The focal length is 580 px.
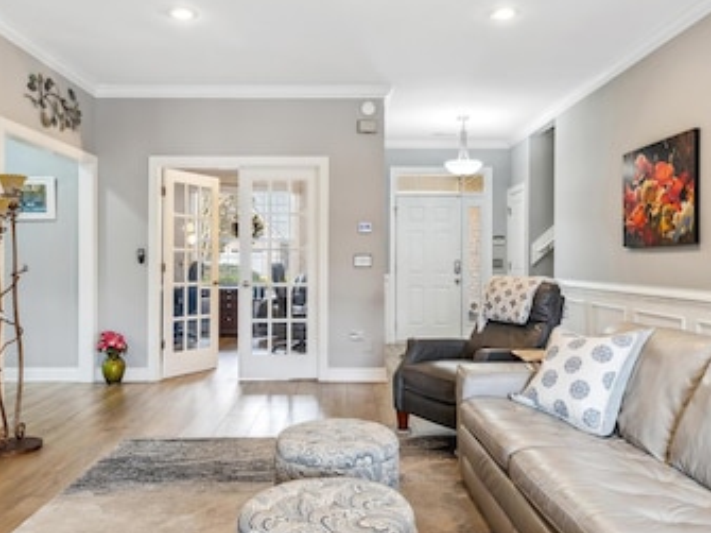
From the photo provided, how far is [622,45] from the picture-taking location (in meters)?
4.11

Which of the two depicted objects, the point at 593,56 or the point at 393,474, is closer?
the point at 393,474

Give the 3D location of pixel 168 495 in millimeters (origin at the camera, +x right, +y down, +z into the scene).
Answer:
(-890, 1086, 2783)

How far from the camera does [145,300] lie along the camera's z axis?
5.19 meters

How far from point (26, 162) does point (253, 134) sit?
81.7 inches

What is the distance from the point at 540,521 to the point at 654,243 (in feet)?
8.82

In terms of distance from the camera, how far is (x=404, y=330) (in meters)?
7.71

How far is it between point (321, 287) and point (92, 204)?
2.15 metres

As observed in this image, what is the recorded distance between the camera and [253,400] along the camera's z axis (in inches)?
182

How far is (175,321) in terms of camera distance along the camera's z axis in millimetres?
5481

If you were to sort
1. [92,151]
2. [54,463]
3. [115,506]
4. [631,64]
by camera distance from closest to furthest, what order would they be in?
[115,506], [54,463], [631,64], [92,151]

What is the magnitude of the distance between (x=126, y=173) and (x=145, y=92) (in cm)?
75

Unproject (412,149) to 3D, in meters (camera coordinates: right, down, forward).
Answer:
(0.75, -1.55, 7.64)

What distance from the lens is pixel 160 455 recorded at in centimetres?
332

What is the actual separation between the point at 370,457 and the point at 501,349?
181 cm

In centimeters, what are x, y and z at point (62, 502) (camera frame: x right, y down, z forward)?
(-136, 109, 271)

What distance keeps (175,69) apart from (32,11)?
1.24 metres

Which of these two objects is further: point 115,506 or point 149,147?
point 149,147

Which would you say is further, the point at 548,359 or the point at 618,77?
the point at 618,77

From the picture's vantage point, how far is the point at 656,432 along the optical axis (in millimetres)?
2099

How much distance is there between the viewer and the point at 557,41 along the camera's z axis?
4066 mm

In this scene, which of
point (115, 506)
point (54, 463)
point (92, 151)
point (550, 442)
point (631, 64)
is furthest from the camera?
point (92, 151)

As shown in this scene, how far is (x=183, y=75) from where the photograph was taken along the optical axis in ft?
16.0
